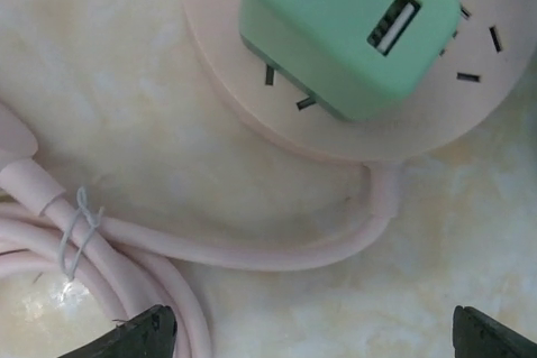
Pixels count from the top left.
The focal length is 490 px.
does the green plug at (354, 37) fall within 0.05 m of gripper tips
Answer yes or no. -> no
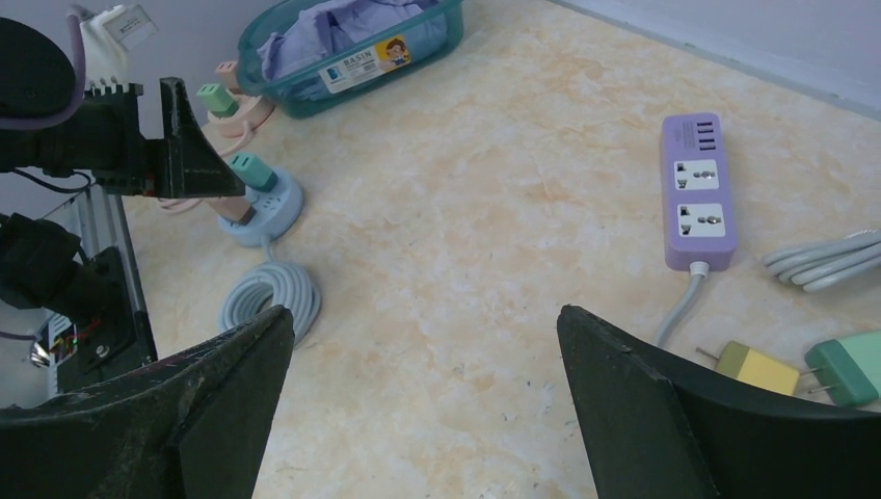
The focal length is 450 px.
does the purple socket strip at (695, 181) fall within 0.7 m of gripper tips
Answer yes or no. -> yes
